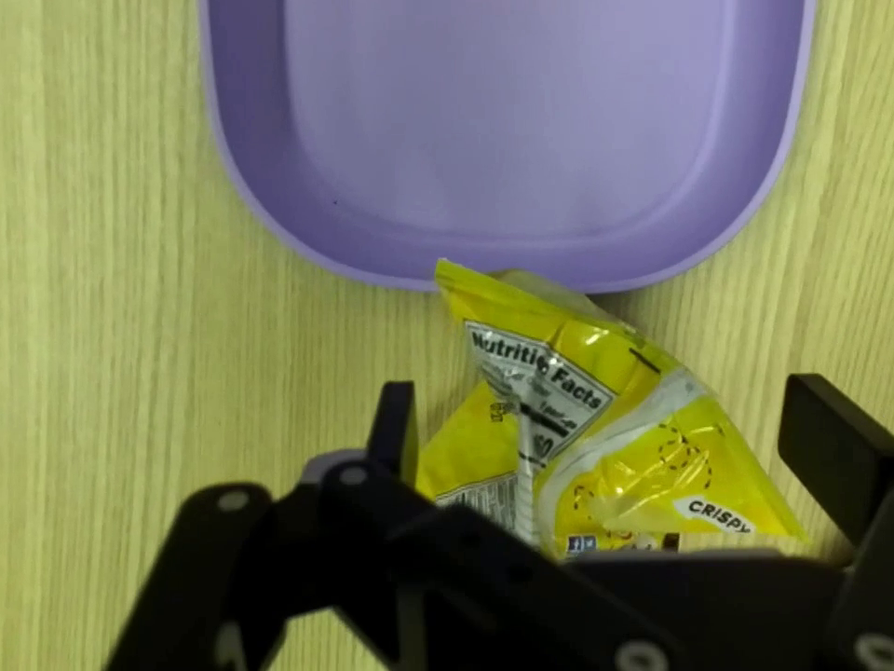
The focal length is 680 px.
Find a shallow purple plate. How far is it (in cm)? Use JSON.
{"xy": [546, 136], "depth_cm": 23.7}
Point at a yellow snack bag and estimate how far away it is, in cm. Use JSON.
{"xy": [588, 448], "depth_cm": 18.7}
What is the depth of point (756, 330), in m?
0.252
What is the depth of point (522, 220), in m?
0.242
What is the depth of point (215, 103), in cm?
20.7
